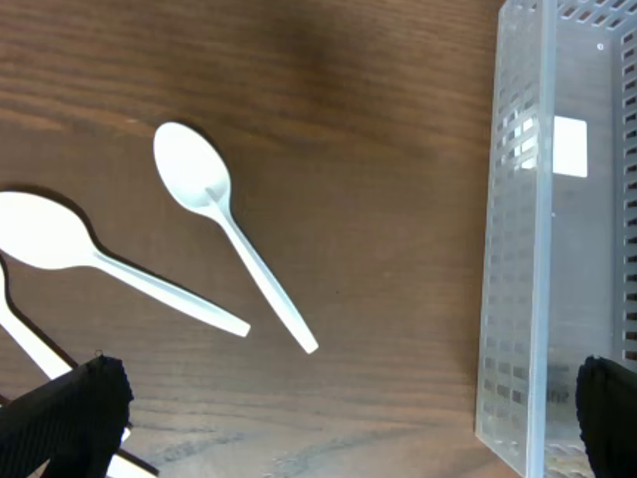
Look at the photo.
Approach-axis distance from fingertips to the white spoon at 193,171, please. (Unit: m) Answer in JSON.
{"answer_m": 0.21}
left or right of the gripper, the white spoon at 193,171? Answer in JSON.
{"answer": "left"}
